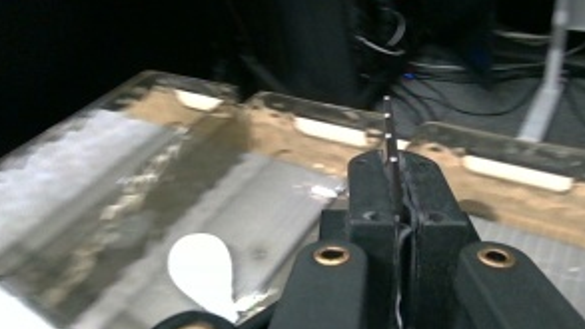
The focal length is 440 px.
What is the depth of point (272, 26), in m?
1.49
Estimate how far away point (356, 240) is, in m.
0.07
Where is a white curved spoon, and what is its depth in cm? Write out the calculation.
Position in the image: (200, 266)
Endpoints: (173, 282), (231, 275)
Span in pixels = √((231 - 173)² + (282 - 275)²) = 58 px
Actual span ≈ 4.6 cm
Distance from the camera = focal length × actual span / span in pixels = 440 × 4.6 / 58 = 34.9 cm
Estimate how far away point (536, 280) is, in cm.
6.3
